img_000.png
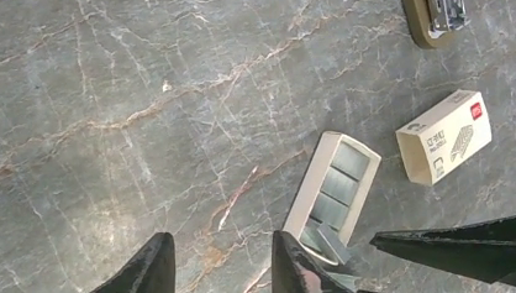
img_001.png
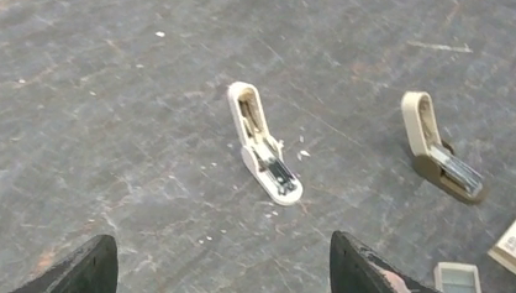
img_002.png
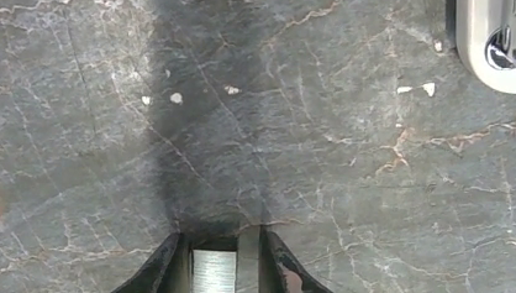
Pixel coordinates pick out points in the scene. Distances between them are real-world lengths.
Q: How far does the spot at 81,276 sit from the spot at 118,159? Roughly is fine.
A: 41 mm
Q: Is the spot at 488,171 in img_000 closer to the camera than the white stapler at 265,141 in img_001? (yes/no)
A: yes
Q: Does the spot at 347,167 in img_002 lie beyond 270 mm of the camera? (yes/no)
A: no
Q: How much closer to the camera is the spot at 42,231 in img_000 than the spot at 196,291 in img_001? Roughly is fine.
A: 216 mm
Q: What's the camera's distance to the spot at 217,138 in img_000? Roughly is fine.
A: 230 mm
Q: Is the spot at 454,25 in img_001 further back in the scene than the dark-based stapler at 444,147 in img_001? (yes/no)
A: yes
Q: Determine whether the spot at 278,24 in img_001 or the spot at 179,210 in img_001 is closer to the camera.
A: the spot at 179,210 in img_001
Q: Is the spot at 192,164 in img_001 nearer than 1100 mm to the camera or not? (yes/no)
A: yes
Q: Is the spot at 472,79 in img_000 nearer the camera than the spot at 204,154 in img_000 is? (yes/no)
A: no
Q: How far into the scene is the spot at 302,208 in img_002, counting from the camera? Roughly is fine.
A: 145 mm
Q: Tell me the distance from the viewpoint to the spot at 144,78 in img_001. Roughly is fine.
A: 555 mm
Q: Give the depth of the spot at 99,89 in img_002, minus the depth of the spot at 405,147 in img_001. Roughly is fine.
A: -381 mm
